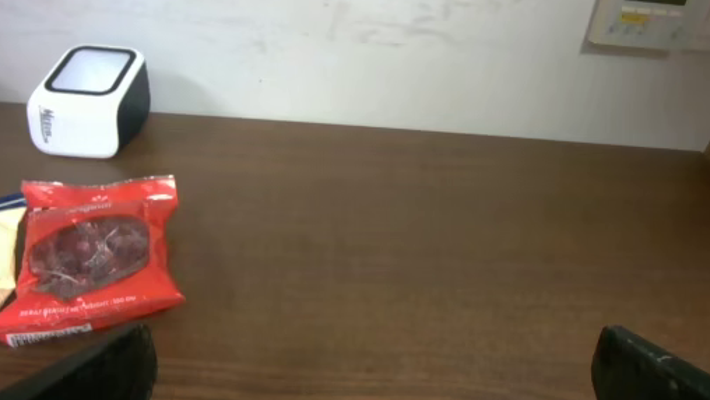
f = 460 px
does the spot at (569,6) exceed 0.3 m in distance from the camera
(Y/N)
Y
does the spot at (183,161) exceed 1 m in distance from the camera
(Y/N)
N
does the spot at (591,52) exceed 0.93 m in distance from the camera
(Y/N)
N
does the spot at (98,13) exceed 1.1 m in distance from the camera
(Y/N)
N
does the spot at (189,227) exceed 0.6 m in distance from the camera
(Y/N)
N
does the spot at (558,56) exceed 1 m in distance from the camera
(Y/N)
N
